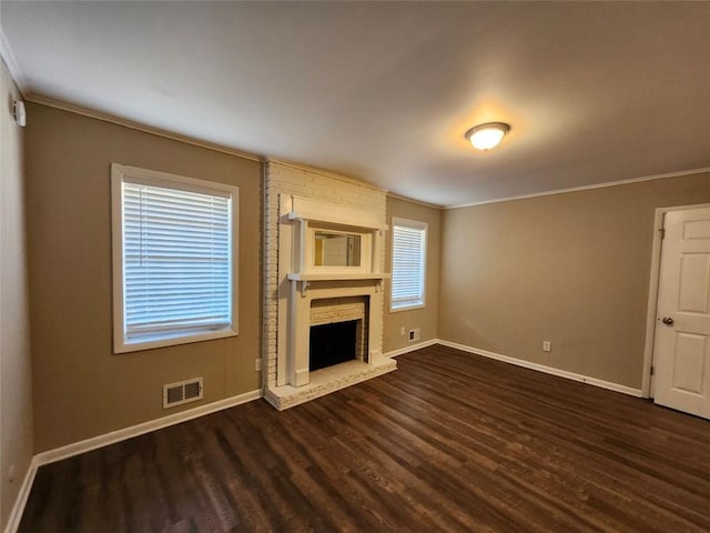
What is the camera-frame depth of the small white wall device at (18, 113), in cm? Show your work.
Edges: (18, 100), (20, 126)
True span across the view ≈ 15.6 cm
Apparent span = √((20 - 18)² + (126 - 100)²) = 26 px
Focal length ≈ 280 px
Distance from the camera = focal length · true span / apparent span = 280 · 15.6 / 26 = 168.0 cm
